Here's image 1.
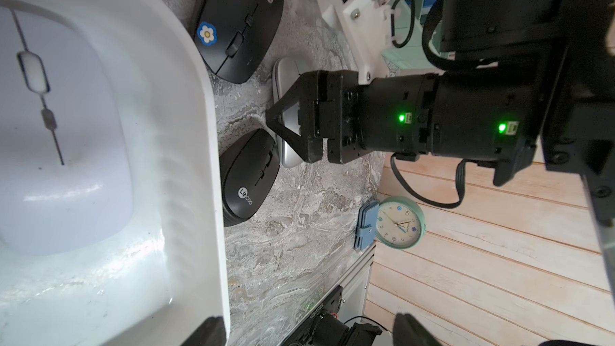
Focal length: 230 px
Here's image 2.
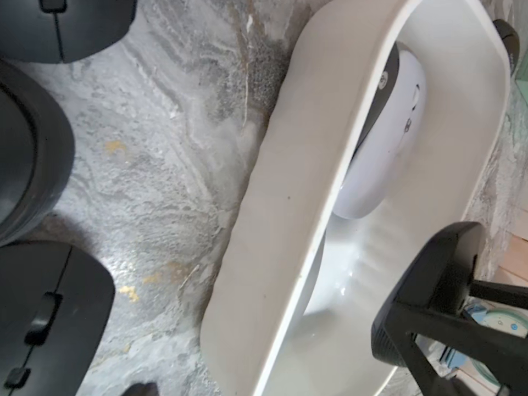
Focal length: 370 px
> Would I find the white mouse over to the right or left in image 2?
right
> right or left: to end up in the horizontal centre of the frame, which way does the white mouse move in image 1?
right
